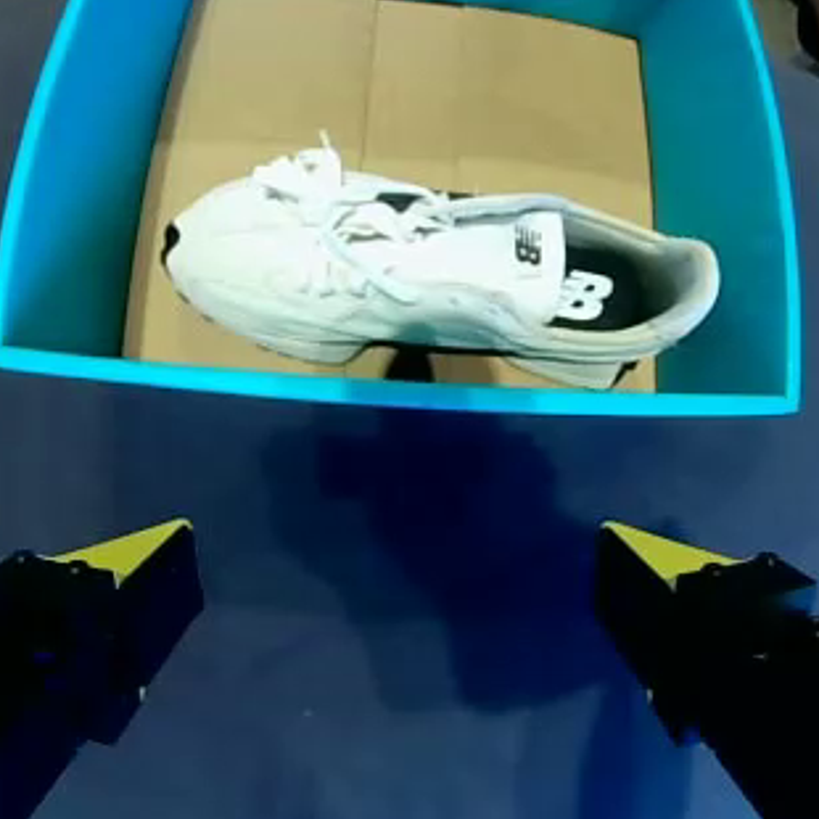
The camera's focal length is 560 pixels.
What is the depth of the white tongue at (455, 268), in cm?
24.7
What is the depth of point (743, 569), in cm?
7.9
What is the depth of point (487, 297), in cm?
23.5
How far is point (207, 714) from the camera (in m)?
0.31
